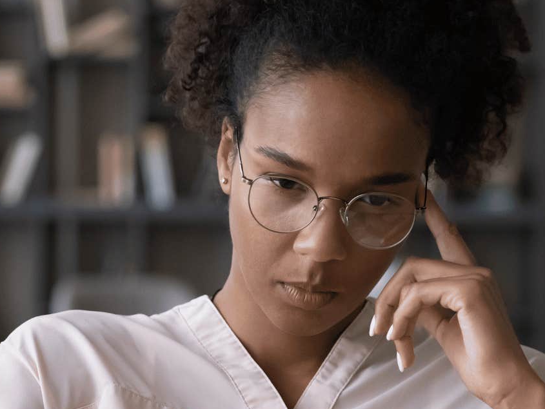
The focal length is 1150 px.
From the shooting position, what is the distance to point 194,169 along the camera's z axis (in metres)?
4.84

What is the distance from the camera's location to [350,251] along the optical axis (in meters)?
1.11

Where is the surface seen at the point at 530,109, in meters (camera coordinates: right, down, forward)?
(1.08, -0.40, 4.78)

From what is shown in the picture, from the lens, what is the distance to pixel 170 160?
4.82m

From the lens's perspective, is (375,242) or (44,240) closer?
(375,242)

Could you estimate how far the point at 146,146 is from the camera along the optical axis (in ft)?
15.3

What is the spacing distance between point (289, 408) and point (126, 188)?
11.6 ft

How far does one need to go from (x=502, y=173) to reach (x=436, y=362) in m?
3.53

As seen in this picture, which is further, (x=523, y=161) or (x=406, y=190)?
(x=523, y=161)

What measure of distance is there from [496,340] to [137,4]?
374 cm

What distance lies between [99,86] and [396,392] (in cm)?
385

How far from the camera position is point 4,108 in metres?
4.72

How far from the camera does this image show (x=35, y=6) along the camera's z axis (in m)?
4.70

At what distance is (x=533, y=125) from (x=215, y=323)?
3762 millimetres

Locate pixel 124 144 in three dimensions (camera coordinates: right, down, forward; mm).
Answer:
(-589, -241, 4667)

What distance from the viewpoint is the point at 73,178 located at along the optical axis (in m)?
4.87

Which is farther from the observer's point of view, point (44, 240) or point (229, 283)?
point (44, 240)

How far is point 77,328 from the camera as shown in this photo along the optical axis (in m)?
1.14

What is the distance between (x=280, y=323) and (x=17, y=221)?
3893mm

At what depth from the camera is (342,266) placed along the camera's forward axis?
1125 millimetres

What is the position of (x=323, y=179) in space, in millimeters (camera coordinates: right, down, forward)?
(48, -23, 1092)

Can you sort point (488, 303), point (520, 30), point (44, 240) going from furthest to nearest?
point (44, 240) > point (520, 30) > point (488, 303)

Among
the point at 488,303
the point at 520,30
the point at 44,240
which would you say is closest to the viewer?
the point at 488,303
